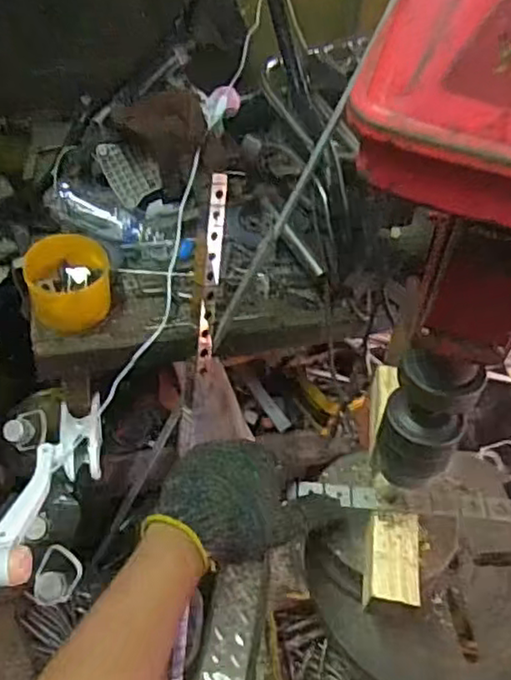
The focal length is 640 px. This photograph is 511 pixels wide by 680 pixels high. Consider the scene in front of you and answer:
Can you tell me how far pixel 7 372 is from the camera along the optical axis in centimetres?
125.2

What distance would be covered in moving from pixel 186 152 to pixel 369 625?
0.662 meters

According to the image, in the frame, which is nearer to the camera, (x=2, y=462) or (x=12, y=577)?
(x=12, y=577)

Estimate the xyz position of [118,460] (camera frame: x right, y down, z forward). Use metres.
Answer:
(-0.233, 0.205, 1.101)

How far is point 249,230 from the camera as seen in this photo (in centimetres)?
100.0

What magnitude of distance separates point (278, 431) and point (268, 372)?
0.138m

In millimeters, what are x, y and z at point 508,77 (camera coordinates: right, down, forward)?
(87, -90, 221)

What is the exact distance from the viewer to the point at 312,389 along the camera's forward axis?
1155 millimetres

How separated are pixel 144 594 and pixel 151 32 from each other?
1026 mm

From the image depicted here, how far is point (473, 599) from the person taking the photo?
57.6cm

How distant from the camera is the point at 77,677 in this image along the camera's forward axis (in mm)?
368

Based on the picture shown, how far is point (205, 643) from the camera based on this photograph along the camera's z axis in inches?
43.88

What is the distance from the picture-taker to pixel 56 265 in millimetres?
875

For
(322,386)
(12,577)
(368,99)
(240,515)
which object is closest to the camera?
(368,99)

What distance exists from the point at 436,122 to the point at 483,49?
0.028m

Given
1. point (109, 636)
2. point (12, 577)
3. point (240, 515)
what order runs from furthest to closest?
point (12, 577), point (240, 515), point (109, 636)

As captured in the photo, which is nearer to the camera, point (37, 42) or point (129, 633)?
point (129, 633)

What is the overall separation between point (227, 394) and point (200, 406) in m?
0.196

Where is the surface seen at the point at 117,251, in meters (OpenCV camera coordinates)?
(-0.209, -0.135, 0.969)

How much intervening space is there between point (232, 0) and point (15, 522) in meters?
0.966

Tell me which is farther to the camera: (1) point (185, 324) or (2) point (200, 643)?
(2) point (200, 643)

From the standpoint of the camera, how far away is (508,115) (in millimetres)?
224

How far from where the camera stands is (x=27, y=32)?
1.152 m
